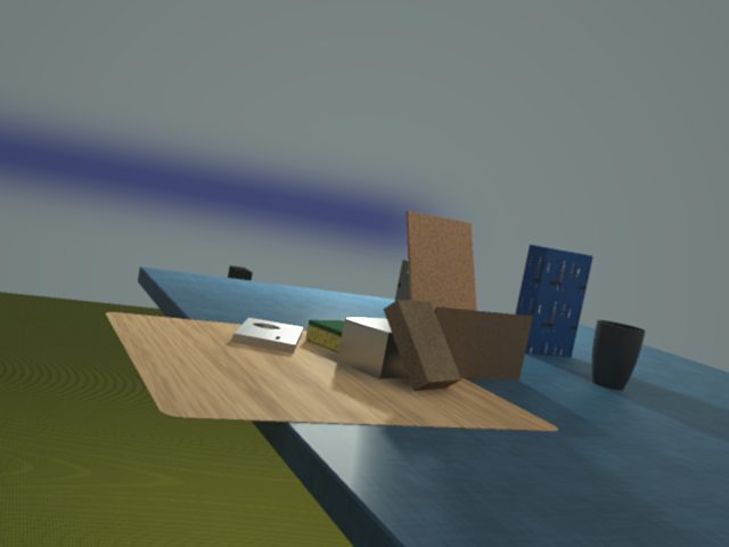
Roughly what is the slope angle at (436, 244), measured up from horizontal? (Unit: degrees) 68
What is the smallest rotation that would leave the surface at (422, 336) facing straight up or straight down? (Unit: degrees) 50
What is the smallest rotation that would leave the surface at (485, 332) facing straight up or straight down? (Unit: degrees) 90
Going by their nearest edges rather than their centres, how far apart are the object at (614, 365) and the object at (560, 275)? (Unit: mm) 130
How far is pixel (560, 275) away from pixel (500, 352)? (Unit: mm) 301
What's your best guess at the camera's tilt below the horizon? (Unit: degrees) 5
